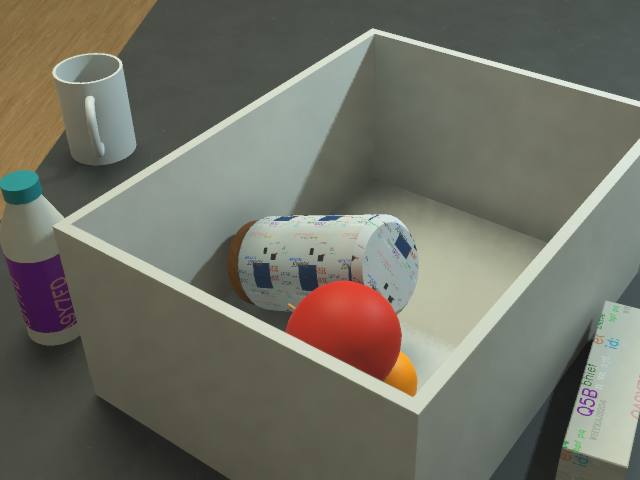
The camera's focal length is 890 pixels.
In reality, the mug is 0.073 m wide.
Checking the mug against the bottle, the farther from the camera turns out to be the mug.
The longest visible dimension of the mug is 0.127 m.
The jar is at a depth of 0.688 m.
The distance separating the bottle at <36, 260> and the mug at <95, 108> is roughly 0.294 m.
